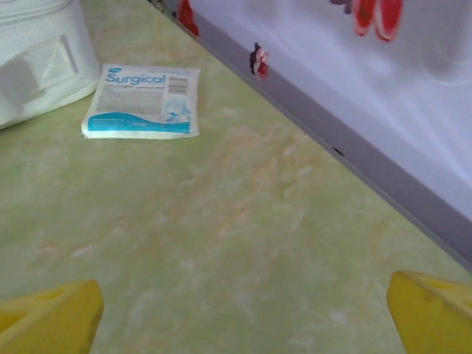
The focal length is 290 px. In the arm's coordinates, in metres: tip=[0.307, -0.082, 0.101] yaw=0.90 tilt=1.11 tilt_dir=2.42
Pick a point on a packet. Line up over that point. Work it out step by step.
Packet: pixel (141, 102)
Going straight down, the gripper lands at: (230, 340)
Error right in the image ≈ -0.083 m
Error up in the image ≈ 0.190 m
Image right, in the arm's axes = (cos(yaw), sin(yaw)) = (cos(0.90), sin(0.90)) = (0.622, 0.783)
Image up, in the arm's axes = (-sin(yaw), cos(yaw)) = (-0.783, 0.622)
Move = error right × image right + error up × image up = -0.083 × (0.622, 0.783) + 0.190 × (-0.783, 0.622) = (-0.200, 0.053) m
New position = tip + move = (0.307, -0.082) + (-0.200, 0.053) = (0.107, -0.029) m
Distance to move = √((-0.200)² + 0.053²) = 0.207 m
Lined up to begin with (within 0.02 m)? 0.207 ≥ 0.02, so no
